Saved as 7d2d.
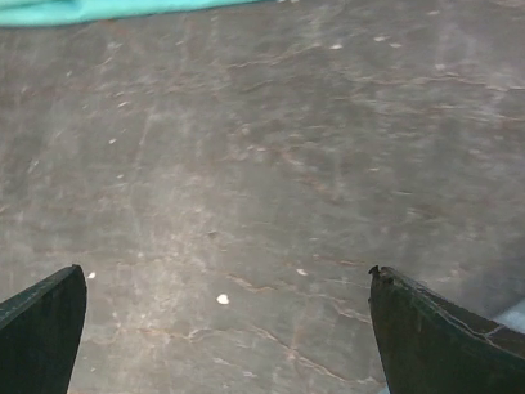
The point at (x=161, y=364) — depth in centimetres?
The image puts the point at (x=161, y=364) at a depth of 33.6 cm.
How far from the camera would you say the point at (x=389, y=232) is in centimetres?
The z-distance from the camera to the point at (x=389, y=232) is 31.3 cm.
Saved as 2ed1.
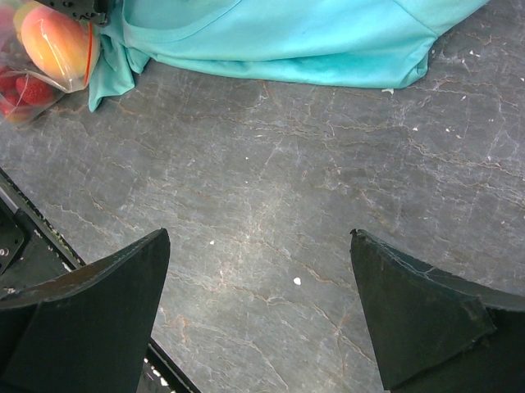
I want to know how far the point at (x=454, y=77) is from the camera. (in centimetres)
The distance from the camera to the point at (x=454, y=77) is 28.9 cm.
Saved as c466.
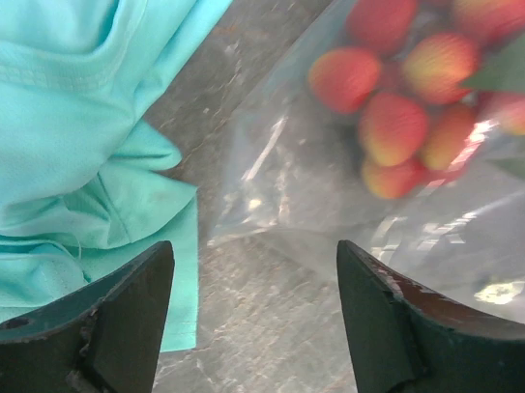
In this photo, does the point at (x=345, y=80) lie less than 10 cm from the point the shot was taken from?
Nope.
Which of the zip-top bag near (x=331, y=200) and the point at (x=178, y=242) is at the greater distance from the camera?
Comparing the point at (x=178, y=242) and the zip-top bag near (x=331, y=200), the more distant object is the zip-top bag near (x=331, y=200).
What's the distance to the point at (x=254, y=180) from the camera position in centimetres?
The estimated depth of the point at (x=254, y=180) from the camera is 22.1 cm.
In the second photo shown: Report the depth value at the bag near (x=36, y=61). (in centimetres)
In camera coordinates, the bag near (x=36, y=61) has a depth of 35.5 cm.
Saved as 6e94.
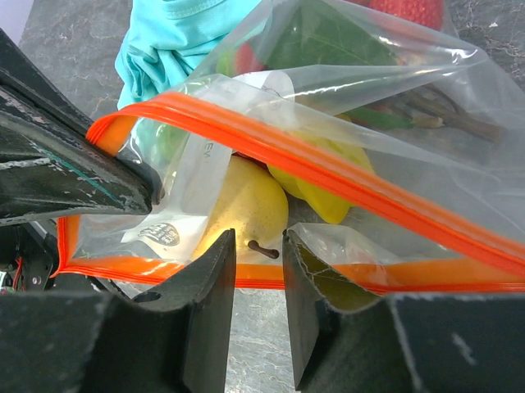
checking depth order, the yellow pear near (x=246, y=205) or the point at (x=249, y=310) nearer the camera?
Of the point at (x=249, y=310) and the yellow pear near (x=246, y=205), the one nearer the lens is the yellow pear near (x=246, y=205).
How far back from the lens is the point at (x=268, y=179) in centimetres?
As far as I can tell, the point at (x=268, y=179) is 19.3 cm from the camera.
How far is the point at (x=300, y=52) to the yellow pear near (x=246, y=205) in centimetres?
A straight line from the point at (x=300, y=52) to the yellow pear near (x=246, y=205) would be 8.6 cm long.
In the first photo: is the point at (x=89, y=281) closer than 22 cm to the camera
Nope.
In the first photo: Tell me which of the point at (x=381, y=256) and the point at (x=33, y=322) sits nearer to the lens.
The nearer to the camera, of the point at (x=381, y=256) and the point at (x=33, y=322), is the point at (x=33, y=322).
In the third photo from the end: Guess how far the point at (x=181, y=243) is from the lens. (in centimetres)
In camera coordinates, the point at (x=181, y=243) has a depth of 35.1 cm.
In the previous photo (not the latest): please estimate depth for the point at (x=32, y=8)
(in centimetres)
The camera is separated from the point at (x=32, y=8) by 14.1 cm.
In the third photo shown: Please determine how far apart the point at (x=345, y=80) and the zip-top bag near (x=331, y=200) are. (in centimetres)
The distance from the point at (x=345, y=80) to the zip-top bag near (x=331, y=200) is 7.5 cm.
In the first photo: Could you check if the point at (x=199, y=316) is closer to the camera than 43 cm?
Yep.
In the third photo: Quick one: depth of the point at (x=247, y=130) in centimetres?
The distance between the lens and the point at (x=247, y=130) is 21.9 cm.
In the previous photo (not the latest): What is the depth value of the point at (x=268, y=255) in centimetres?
In camera coordinates, the point at (x=268, y=255) has a depth of 22.6 cm.
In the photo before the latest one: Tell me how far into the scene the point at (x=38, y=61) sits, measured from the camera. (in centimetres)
The point at (x=38, y=61) sits 12.9 cm from the camera.
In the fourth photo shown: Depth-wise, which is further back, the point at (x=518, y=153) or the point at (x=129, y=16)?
Between the point at (x=518, y=153) and the point at (x=129, y=16), the greater distance from the camera belongs to the point at (x=129, y=16).
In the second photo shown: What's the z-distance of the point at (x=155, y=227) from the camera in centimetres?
The z-distance from the camera to the point at (x=155, y=227) is 36.4 cm.
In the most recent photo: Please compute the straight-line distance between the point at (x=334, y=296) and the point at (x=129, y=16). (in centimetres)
The 3D distance between the point at (x=334, y=296) and the point at (x=129, y=16) comes to 43.5 cm.
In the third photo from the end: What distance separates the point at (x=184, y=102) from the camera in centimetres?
The camera's distance to the point at (x=184, y=102) comes out to 37.8 cm.
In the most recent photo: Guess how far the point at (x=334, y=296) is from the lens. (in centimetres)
The camera's distance to the point at (x=334, y=296) comes out to 7.5 cm.
